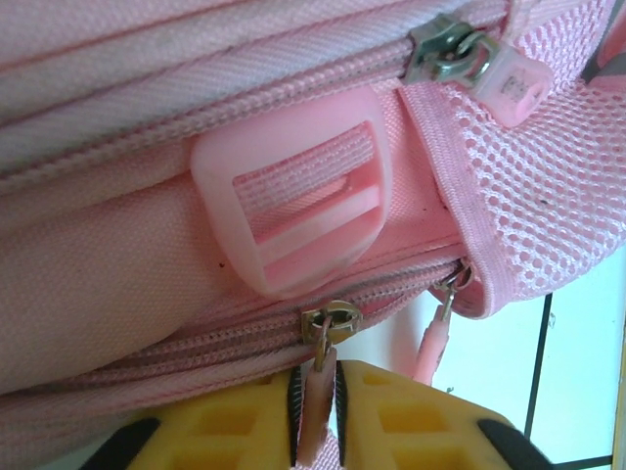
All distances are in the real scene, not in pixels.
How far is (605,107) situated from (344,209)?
0.08m

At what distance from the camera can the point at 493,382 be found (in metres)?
0.13

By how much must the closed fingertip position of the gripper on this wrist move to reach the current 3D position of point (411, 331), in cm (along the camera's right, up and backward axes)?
(2.7, 0.7, -1.8)

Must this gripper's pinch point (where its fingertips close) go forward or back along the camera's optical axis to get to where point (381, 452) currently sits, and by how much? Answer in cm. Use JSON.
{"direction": "back", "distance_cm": 3.8}

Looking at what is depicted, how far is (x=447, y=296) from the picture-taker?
0.10 metres

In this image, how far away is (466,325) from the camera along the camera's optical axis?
0.12 metres

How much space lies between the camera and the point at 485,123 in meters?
0.08

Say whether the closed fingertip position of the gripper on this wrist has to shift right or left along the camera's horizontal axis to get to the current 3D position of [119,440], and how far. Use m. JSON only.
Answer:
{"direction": "left", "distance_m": 0.030}

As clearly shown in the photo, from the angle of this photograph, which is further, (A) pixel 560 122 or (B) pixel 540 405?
(B) pixel 540 405

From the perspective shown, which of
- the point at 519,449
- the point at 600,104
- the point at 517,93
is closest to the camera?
the point at 519,449

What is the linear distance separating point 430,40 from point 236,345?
2.59 inches

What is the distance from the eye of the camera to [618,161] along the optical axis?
95 mm

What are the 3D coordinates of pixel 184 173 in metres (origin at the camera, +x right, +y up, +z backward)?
(-0.021, 0.010, -0.063)

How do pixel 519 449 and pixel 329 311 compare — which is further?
pixel 329 311

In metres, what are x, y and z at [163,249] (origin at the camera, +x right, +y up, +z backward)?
(-0.025, -0.002, -0.064)

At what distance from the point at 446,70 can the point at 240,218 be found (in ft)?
0.14

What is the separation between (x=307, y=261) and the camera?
7.3 cm

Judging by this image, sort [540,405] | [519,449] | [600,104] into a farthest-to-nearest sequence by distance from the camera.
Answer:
[540,405], [600,104], [519,449]

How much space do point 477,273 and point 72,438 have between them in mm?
87

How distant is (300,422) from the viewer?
8.6cm

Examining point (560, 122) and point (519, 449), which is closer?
point (519, 449)

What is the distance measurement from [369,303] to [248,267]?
0.03 meters

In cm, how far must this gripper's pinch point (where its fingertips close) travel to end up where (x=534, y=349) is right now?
8.9

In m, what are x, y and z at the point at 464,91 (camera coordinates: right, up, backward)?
(0.031, 0.030, -0.078)

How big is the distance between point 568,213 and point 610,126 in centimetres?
2.9

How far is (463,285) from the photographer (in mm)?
91

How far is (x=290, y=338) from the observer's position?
0.08 m
